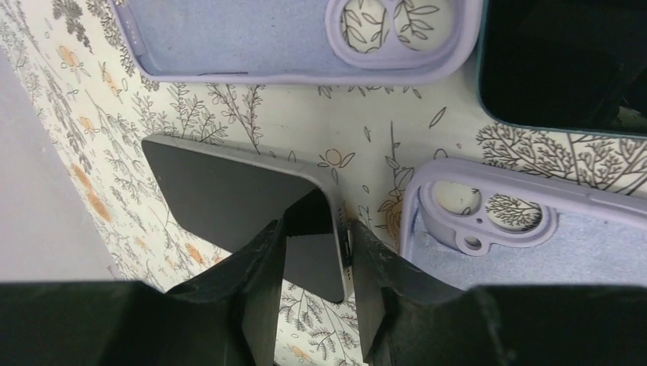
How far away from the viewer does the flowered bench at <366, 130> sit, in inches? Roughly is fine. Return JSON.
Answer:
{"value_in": 5}
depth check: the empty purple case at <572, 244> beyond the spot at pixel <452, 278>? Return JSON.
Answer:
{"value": false}
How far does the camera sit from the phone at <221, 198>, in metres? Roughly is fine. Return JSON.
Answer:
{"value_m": 0.18}
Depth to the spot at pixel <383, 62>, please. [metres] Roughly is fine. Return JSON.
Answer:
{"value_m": 0.10}
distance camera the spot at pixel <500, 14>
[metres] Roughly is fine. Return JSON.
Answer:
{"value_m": 0.08}
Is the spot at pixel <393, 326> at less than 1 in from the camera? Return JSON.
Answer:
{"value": false}
